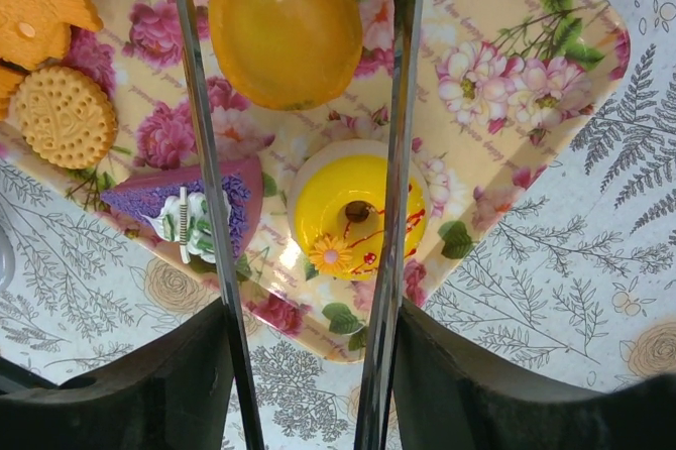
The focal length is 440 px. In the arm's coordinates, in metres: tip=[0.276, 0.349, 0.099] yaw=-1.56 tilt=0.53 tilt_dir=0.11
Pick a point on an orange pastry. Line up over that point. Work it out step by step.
Orange pastry: pixel (22, 24)
Where the gripper would land: (320, 246)
Gap right in the image ≈ -0.128 m
Gap up in the image ≈ 0.096 m
Image right, in the arm's axes = (cos(yaw), sin(yaw)) = (cos(-1.56), sin(-1.56)) = (0.011, -1.000)
Image up, in the arm's axes = (-sin(yaw), cos(yaw)) = (1.000, 0.011)
Move = gap right · image right + gap up · image up = -0.128 · (0.011, -1.000) + 0.096 · (1.000, 0.011) = (0.095, 0.129) m
Goal = tip + move = (0.276, 0.349) + (0.095, 0.129) = (0.371, 0.478) m
Distance to move = √(0.095² + 0.129²) = 0.160 m
Already lined up (within 0.02 m)? 0.160 ≥ 0.02, so no
